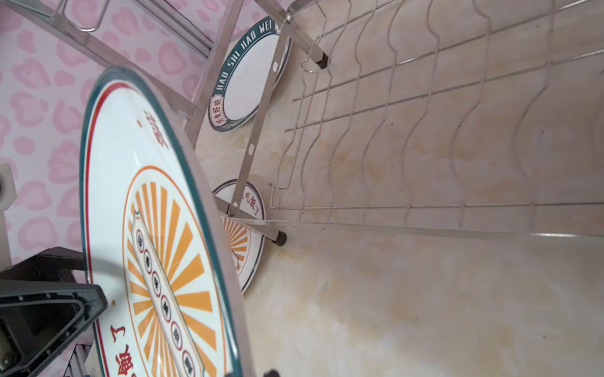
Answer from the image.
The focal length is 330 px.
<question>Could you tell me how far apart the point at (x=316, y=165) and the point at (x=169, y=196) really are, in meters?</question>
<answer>approximately 0.27 meters</answer>
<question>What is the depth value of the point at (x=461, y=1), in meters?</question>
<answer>approximately 0.35 meters</answer>
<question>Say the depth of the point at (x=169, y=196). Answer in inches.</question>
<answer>approximately 5 inches</answer>
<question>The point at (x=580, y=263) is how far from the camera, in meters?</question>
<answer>approximately 0.22 meters</answer>
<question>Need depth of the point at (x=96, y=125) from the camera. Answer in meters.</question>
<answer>approximately 0.16 meters</answer>
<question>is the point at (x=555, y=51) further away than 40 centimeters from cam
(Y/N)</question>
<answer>N</answer>
